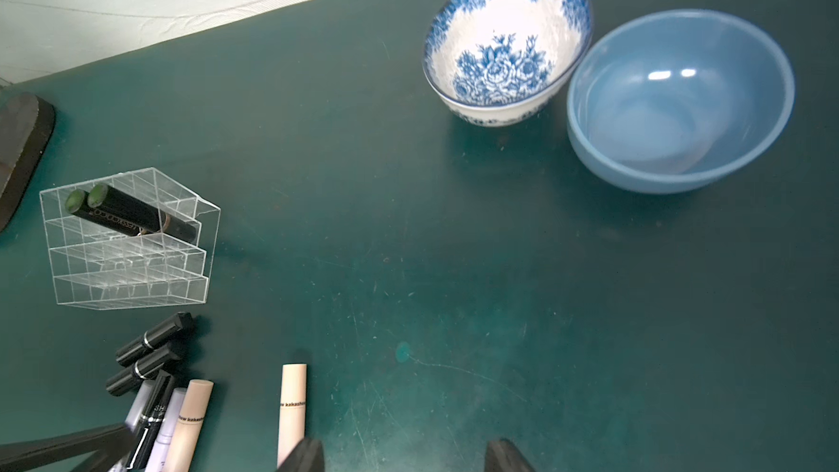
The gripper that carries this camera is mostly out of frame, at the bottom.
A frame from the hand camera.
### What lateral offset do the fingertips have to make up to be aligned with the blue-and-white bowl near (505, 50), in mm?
89 to the right

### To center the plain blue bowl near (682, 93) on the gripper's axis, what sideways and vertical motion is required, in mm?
207 to the right and 96 up

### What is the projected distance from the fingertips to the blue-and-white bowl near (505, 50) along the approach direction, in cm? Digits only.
25.8

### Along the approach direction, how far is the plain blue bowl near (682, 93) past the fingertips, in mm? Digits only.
204

